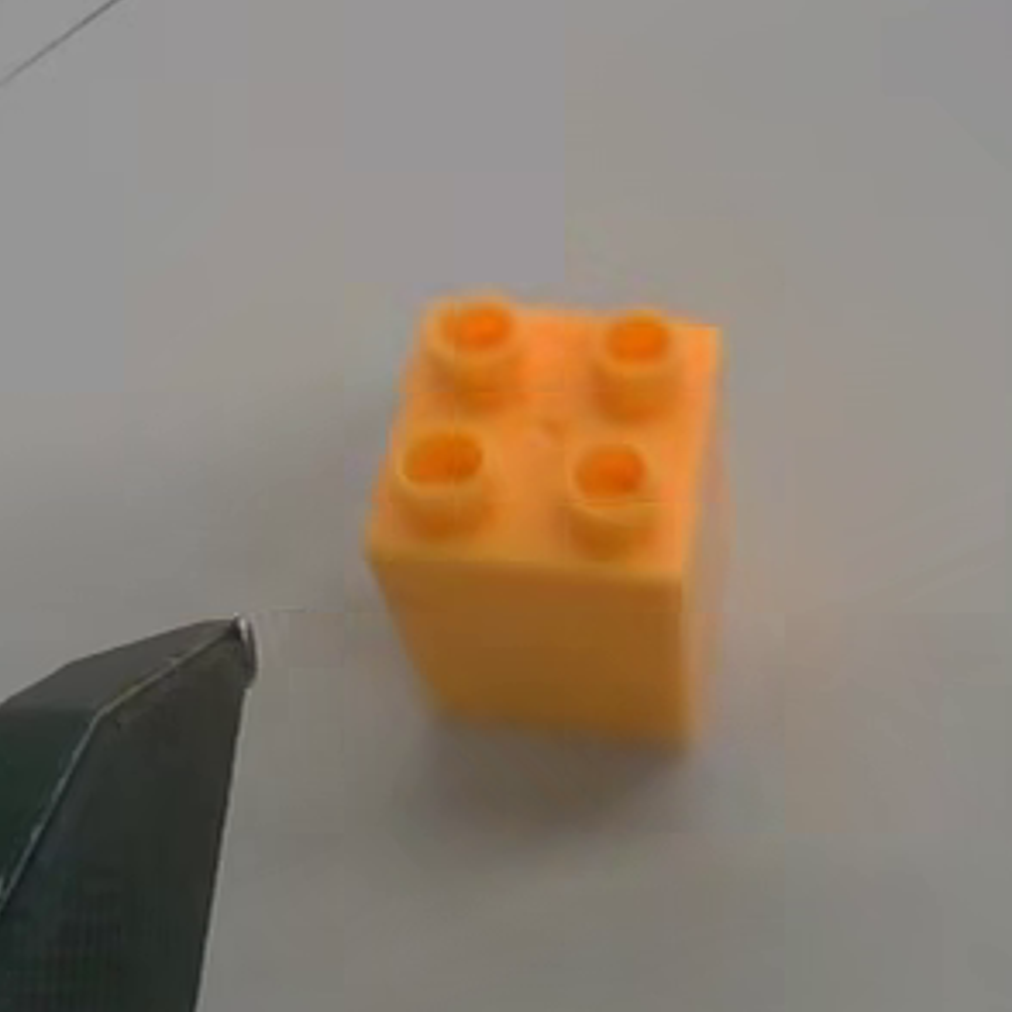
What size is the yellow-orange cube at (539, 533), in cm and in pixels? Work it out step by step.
Physical size ≈ 4.3 cm
Edges: (521, 726), (561, 311)
Size in pixels = sqrt((561 - 521)^2 + (726 - 311)^2) = 417 px
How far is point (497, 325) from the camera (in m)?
0.129
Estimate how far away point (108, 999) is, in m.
0.071
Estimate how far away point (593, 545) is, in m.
0.118
